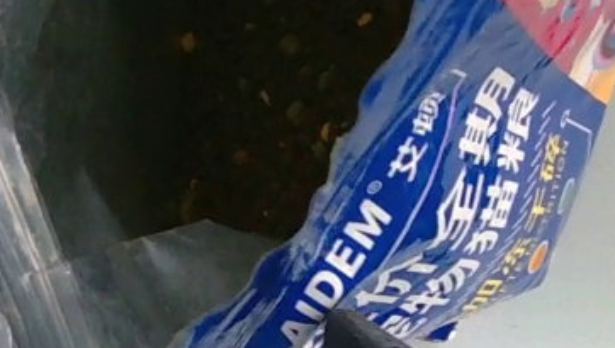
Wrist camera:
If you measured straight from the point at x=364, y=291 to the point at x=609, y=172 with a ruler, what would you get? (Unit: centimeters)
Answer: 28.1
If you measured straight from the point at x=4, y=224 to the point at x=595, y=174 with a ruler, what would you get? (Unit: centimeters)
Answer: 34.0
Would you say the point at x=364, y=291 or the point at x=595, y=174 is farther from the camera?
Answer: point at x=595, y=174
Is the point at x=4, y=224 in excess of 20cm from the lens?
Answer: no
